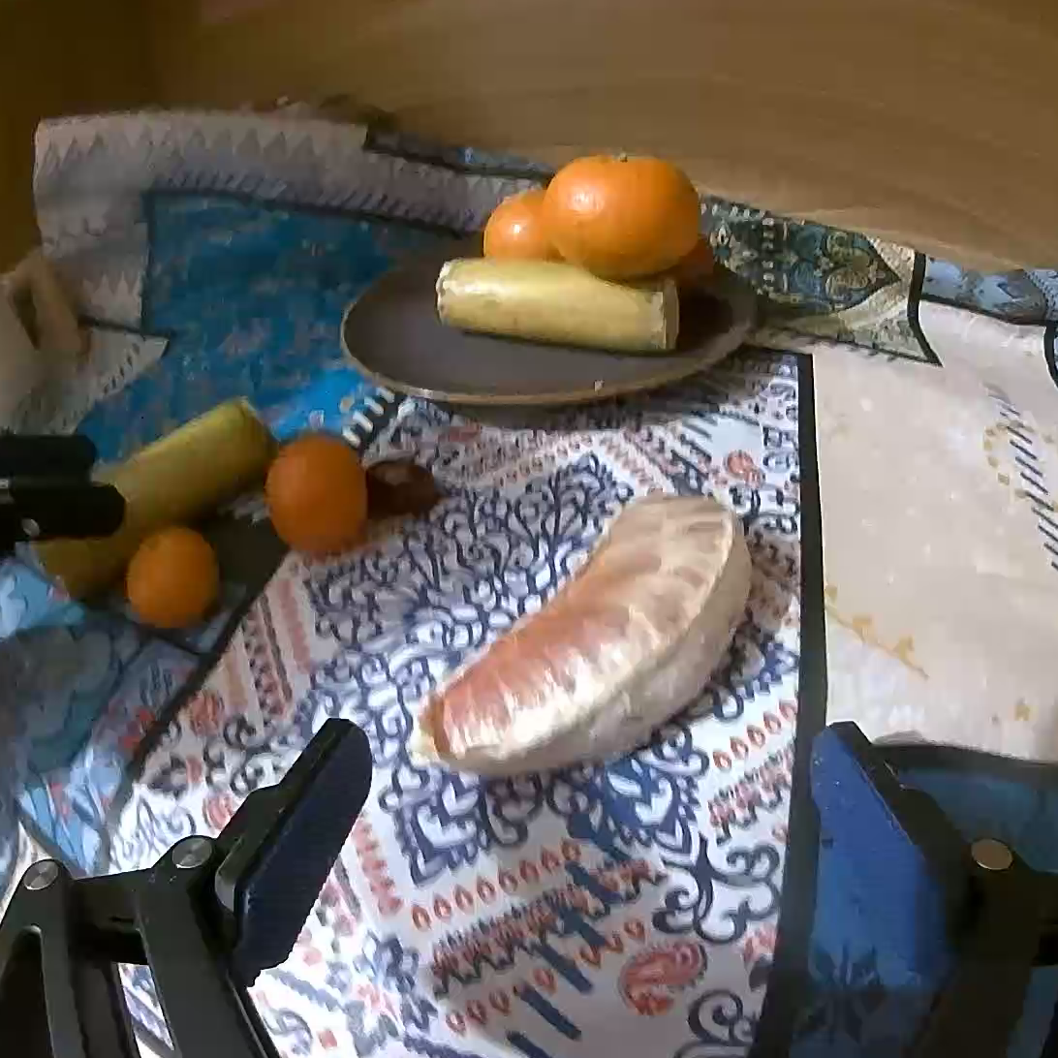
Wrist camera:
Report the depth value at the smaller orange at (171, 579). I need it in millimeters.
152

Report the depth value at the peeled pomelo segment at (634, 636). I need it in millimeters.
131

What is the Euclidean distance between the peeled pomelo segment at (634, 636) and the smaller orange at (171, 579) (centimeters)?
14.1

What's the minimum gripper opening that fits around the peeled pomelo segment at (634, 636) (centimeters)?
3.9

